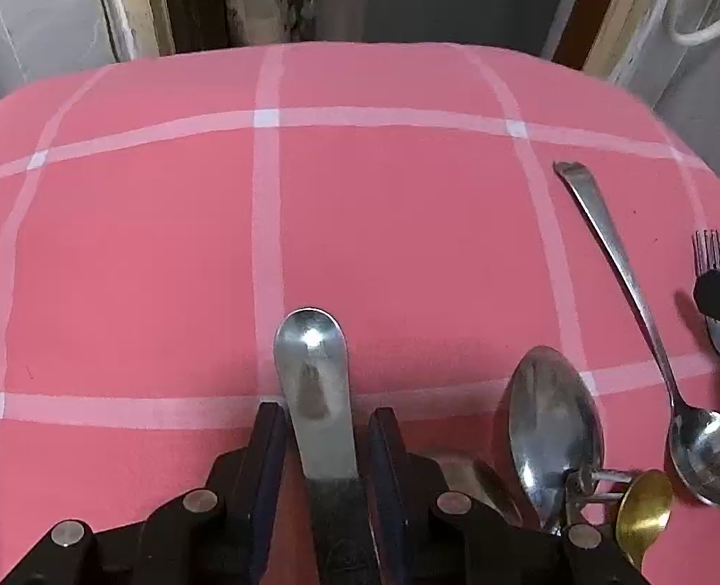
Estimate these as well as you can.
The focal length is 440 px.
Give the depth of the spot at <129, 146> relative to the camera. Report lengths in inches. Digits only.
5.7
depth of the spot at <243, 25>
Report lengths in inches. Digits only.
47.8
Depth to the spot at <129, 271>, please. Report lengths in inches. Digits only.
5.0
